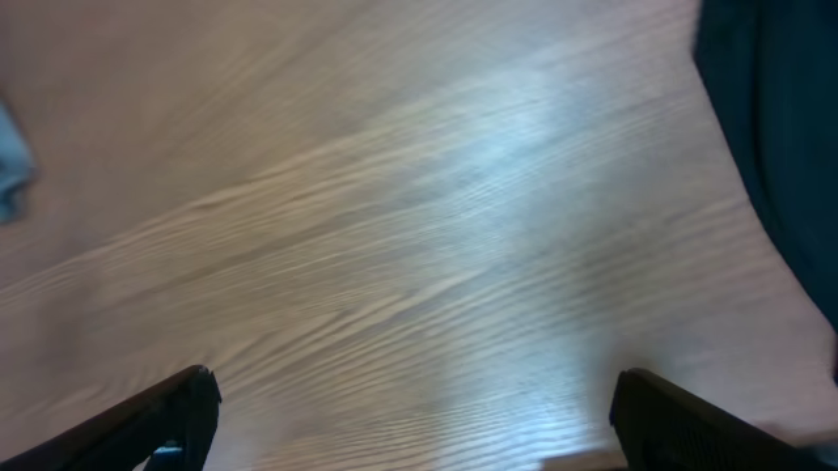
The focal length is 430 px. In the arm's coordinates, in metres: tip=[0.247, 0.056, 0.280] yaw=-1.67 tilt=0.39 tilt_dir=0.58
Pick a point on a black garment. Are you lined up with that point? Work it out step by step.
Black garment: at (766, 43)
Spot straight below the gripper: (499, 233)
Error right in the image ≈ 0.183 m
Error up in the image ≈ 0.144 m
Image right, in the arm's axes = (cos(yaw), sin(yaw)) = (cos(-1.67), sin(-1.67)) = (-0.099, -0.995)
Image up, in the arm's axes = (-sin(yaw), cos(yaw)) = (0.995, -0.099)
Move = error right × image right + error up × image up = 0.183 × (-0.099, -0.995) + 0.144 × (0.995, -0.099) = (0.125, -0.196) m
New position = tip + move = (0.247, 0.056) + (0.125, -0.196) = (0.372, -0.140) m
Distance to move = √(0.125² + (-0.196)²) = 0.232 m
Lined up (within 0.02 m)? 0.232 ≥ 0.02, so no
